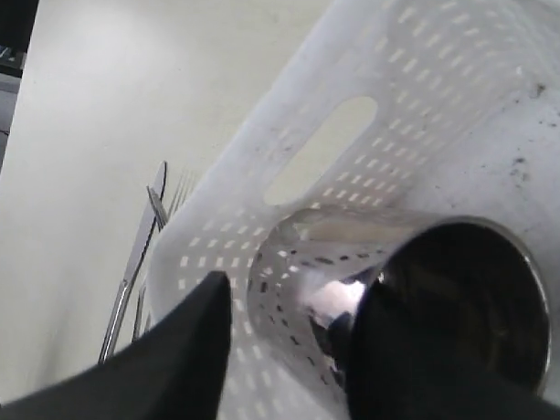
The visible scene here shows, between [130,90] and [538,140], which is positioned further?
[130,90]

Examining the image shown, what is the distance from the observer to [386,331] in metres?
0.089

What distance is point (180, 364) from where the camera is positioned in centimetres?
7.3

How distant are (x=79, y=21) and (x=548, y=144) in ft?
1.656

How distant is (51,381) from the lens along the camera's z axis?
455mm

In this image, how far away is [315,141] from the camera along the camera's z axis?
0.230 meters

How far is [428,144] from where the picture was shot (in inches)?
6.88

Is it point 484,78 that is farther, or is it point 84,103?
point 84,103

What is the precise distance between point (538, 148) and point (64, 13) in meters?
0.565

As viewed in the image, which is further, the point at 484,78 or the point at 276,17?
the point at 276,17

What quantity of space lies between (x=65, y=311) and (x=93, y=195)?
11.9cm

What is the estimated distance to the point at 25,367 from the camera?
51.6 centimetres

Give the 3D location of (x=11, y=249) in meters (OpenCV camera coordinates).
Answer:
(-0.353, 0.052, 0.600)

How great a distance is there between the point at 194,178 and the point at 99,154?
167 millimetres

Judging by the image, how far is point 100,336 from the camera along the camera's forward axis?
38.8cm

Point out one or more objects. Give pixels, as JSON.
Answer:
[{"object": "shiny steel cup", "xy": [299, 257]}]

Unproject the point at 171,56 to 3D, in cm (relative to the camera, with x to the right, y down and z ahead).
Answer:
(-8.5, -12.0, 34.8)

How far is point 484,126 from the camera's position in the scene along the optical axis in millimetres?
168
